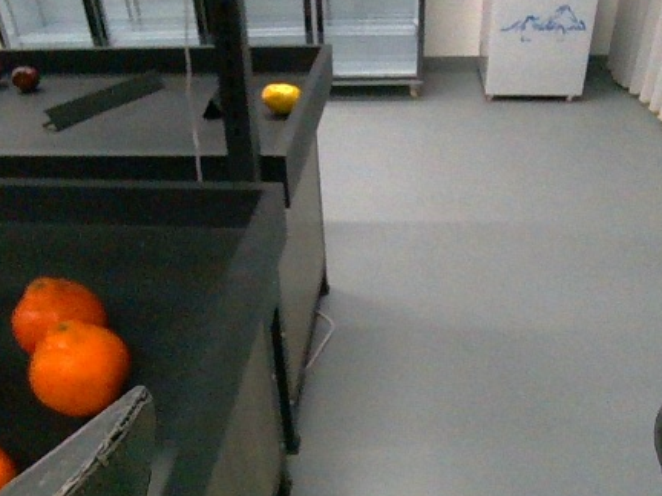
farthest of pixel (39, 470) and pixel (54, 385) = Pixel (54, 385).
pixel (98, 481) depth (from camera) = 0.08 meters.
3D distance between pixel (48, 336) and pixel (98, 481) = 0.66 meters.
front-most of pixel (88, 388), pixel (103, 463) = Pixel (103, 463).
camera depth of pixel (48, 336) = 0.67 meters.
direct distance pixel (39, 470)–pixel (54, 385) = 0.62 meters.
